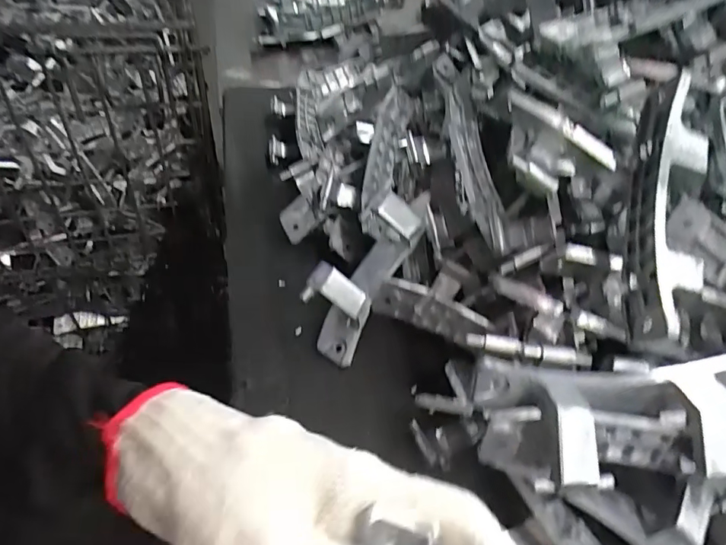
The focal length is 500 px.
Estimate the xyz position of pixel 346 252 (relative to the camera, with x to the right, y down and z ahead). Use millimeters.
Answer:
(-14, -17, 421)

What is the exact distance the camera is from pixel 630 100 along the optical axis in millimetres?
337

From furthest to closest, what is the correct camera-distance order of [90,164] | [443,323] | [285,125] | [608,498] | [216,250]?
[216,250] > [90,164] > [285,125] > [443,323] > [608,498]

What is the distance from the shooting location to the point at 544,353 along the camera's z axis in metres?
0.28

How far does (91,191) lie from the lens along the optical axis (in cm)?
68.4

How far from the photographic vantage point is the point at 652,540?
0.905ft

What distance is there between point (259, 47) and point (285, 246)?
1.241 feet

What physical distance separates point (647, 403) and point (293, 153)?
0.41m

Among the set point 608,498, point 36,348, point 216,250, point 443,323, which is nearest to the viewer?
point 36,348

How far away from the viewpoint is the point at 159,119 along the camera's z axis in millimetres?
767

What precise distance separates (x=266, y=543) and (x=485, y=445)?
13.6 cm

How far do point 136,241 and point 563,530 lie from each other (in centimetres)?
67.4

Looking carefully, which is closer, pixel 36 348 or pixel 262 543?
pixel 262 543

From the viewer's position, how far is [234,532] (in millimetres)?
161

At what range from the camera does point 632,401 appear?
0.851ft

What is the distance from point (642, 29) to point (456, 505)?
0.32 meters

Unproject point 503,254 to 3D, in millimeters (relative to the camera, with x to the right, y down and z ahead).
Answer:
(94, -12, 333)

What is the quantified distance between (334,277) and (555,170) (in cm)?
16.1

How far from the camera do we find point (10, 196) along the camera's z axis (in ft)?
2.11

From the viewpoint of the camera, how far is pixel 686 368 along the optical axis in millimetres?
262

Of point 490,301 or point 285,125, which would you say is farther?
point 285,125

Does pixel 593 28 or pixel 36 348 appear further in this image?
pixel 593 28

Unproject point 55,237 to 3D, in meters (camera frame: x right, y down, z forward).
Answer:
(-0.448, -0.050, 0.724)
